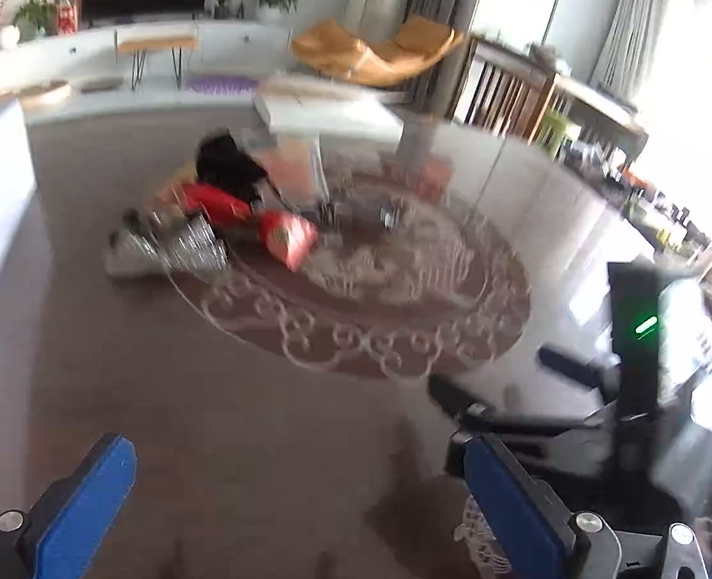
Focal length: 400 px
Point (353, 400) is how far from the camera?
Approx. 10.7 in
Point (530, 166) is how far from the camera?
Approx. 33.2 in
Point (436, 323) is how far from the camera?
Approx. 13.9 in
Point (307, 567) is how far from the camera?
Approx. 7.0 in
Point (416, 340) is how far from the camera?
Approx. 13.1 in
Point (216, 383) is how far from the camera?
Approx. 9.9 in
